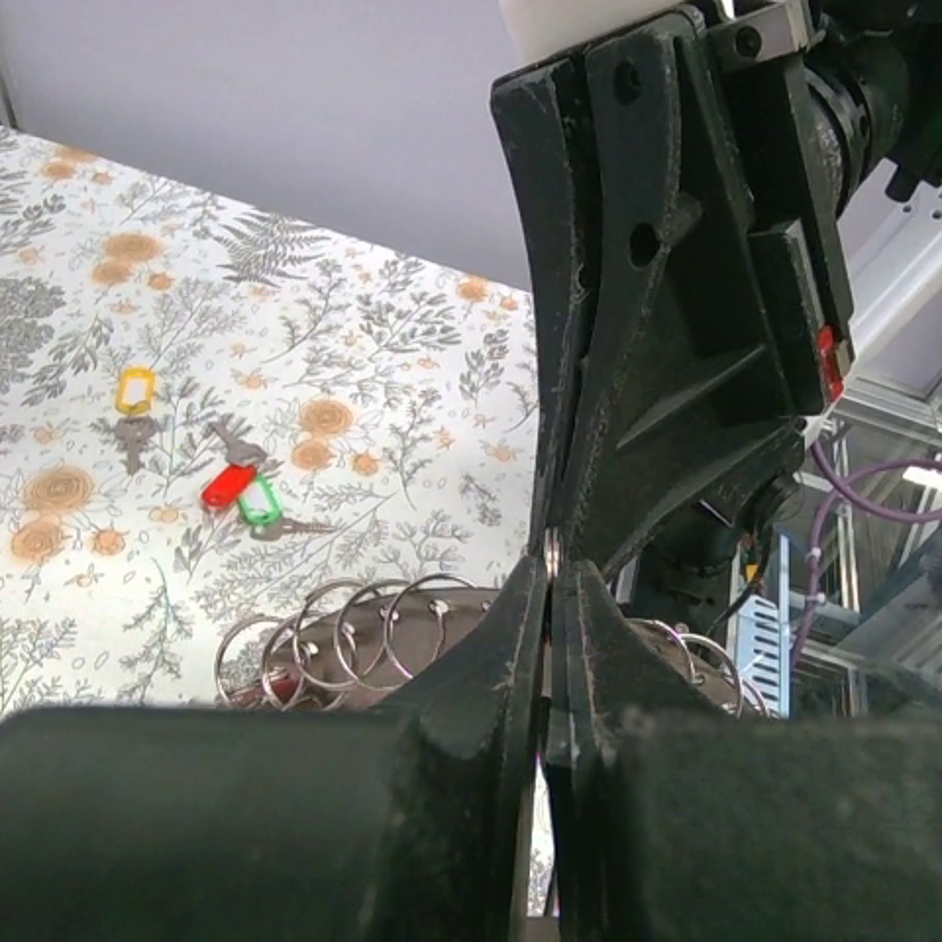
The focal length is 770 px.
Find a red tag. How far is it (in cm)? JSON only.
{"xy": [236, 479], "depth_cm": 52.2}
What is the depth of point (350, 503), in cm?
53.8
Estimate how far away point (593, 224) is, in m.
0.175
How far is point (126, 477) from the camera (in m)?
0.509
